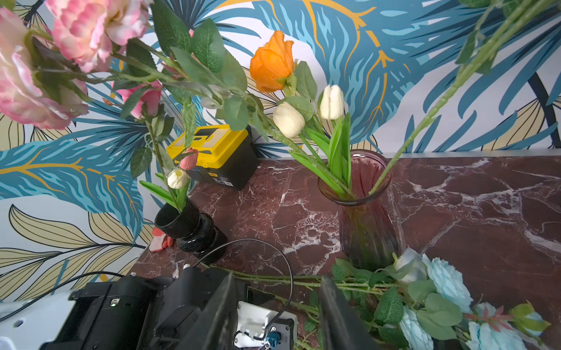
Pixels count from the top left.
[request] If a vertical crop line were drawn between the white bloom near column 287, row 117 and the pale rose near column 92, row 23, which side, right or left, should you keep to retain the pale rose near column 92, row 23?
[reply] left
[request] Tap the pale rose near column 92, row 23 on its left side, camera view. Does the pale rose near column 92, row 23 end up closer or farther, relative to the white bloom?
[reply] closer
[request] Sorting by position in the frame with the lowest in the image listed first, which of the white bloom or the vase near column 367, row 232 comes first?
[reply] the vase
[request] One statement says the vase is right of the image centre; another says it is left. Which should be rejected, the first or the second?
[reply] the second
[request] Scanning sideways across the image, starting from which edge, right or left, would the vase turn up sooner?
[reply] right
[request] If a photographer sorted just the pale rose near column 92, row 23 and the vase into near and far layers, would the pale rose near column 92, row 23 go in the background or the foreground?
[reply] the foreground
